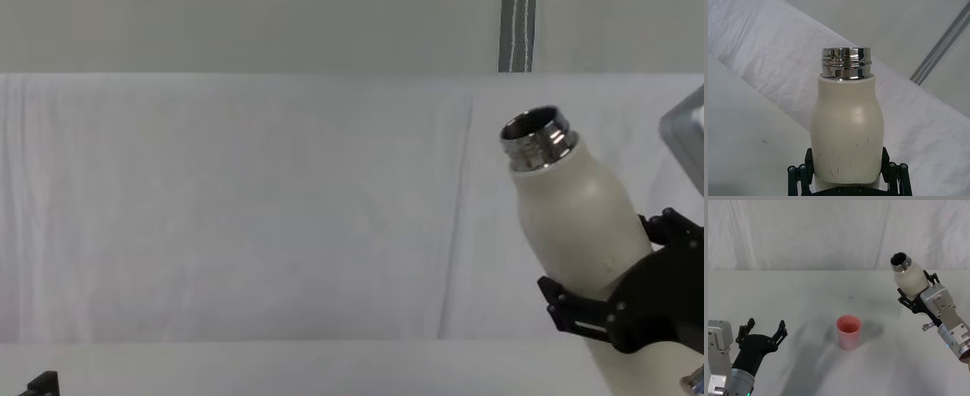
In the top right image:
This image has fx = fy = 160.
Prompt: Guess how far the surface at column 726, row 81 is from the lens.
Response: 493 mm from the camera.

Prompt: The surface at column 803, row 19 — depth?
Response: I'd estimate 558 mm.

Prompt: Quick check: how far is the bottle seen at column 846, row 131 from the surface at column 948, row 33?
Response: They're about 768 mm apart.

